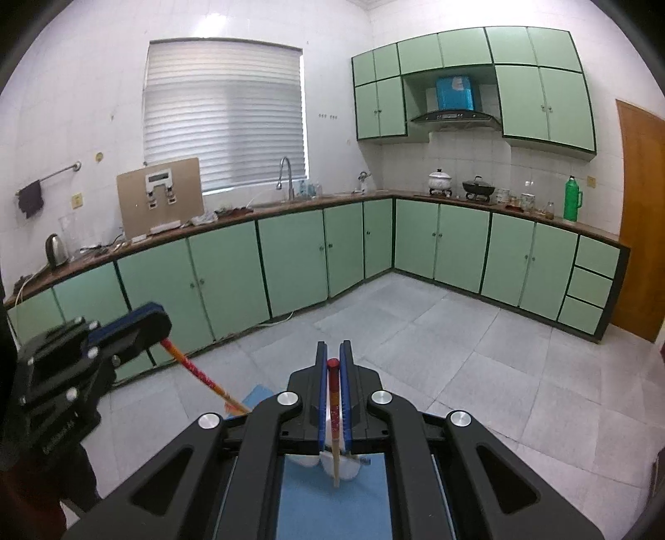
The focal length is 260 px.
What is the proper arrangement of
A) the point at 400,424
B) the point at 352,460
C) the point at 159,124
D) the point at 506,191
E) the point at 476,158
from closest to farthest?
the point at 400,424
the point at 352,460
the point at 159,124
the point at 506,191
the point at 476,158

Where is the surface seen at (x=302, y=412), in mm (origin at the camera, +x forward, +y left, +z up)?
(75, 10, -42)

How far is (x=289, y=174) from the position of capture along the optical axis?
193.1 centimetres

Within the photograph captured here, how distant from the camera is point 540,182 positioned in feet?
5.129

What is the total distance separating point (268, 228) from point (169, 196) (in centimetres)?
66.6

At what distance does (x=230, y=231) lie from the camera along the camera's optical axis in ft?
4.504

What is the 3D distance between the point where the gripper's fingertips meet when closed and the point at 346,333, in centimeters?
155.3

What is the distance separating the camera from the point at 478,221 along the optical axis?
172.8cm

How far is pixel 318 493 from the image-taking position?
13.11 inches

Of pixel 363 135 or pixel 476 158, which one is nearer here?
pixel 476 158

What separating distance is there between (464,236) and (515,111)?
115.8 centimetres

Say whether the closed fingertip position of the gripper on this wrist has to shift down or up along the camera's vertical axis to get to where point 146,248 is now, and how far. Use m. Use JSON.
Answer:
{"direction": "up", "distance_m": 0.216}

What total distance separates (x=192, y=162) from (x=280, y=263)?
893 millimetres

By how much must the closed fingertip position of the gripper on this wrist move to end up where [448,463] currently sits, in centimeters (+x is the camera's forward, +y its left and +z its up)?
(-7.3, -3.4, -1.8)

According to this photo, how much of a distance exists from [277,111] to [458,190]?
6.215 ft

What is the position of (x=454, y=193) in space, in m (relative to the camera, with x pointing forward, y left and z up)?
(2.290, -1.256, 0.917)

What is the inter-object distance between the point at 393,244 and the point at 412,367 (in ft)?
4.744

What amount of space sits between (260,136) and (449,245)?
1845 millimetres

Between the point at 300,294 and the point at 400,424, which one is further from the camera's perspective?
the point at 300,294

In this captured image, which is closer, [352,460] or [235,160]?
[352,460]

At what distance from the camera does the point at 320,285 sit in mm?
1930

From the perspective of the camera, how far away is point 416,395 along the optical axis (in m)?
1.121

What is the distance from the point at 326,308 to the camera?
6.471ft

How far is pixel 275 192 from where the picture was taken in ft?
6.673

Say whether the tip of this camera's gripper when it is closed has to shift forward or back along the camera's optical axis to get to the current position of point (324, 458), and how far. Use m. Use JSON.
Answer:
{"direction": "forward", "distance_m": 0.194}

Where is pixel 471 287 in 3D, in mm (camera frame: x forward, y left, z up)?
(1957, -1195, -38)

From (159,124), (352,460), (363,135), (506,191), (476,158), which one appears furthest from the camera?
(363,135)
